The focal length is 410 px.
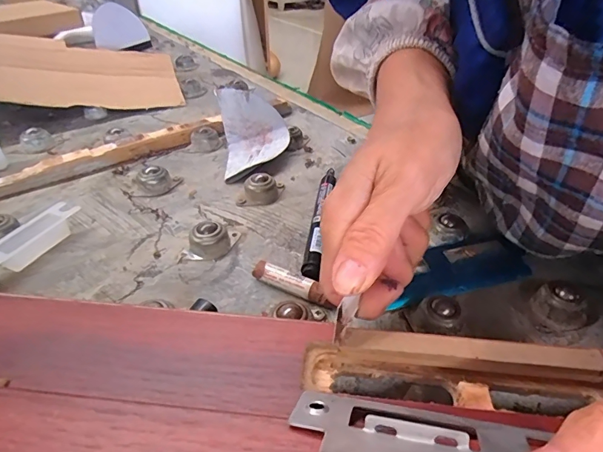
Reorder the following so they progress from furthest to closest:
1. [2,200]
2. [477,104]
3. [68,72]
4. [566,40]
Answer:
[68,72], [2,200], [477,104], [566,40]

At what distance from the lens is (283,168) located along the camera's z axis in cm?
39.3

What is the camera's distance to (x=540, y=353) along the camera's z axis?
0.177 m

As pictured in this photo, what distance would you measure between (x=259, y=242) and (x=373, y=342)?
14.2 centimetres

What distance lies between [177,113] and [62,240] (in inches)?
9.75

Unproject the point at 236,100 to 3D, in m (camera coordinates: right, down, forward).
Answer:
(-0.063, -0.121, 0.403)

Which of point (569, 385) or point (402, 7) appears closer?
point (569, 385)

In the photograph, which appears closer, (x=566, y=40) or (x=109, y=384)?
(x=566, y=40)

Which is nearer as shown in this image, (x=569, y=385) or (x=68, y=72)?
(x=569, y=385)

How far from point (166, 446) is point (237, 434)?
0.077ft

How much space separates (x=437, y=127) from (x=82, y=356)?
185 mm

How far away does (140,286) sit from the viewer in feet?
0.895

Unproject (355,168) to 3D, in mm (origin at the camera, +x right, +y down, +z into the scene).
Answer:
(24, -26, 185)

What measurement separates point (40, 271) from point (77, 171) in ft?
0.428

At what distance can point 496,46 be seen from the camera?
190 mm

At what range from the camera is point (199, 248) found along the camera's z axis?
11.51 inches

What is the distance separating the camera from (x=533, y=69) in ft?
0.479

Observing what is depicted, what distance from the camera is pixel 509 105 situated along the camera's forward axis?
0.179 m

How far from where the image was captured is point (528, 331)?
23.7cm

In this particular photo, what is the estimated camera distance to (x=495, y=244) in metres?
0.288

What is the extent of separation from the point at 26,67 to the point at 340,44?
387mm

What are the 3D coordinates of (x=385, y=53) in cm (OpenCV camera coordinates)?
(4.9, -10.1, 24.0)

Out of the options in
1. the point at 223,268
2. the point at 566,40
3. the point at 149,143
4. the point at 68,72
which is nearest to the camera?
the point at 566,40
